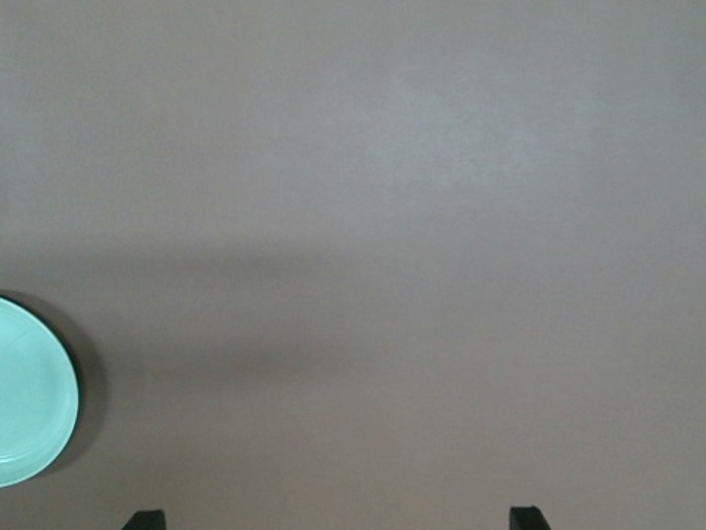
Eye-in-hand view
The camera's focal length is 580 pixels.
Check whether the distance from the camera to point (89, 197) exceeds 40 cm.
Yes.
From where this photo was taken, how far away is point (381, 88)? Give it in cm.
Roughly 54.9 cm.
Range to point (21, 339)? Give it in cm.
Roughly 56.7 cm.
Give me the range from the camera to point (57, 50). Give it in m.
Roughly 0.544 m.
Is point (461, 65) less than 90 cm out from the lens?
Yes.
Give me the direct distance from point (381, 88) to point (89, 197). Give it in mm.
Roughly 291 mm.
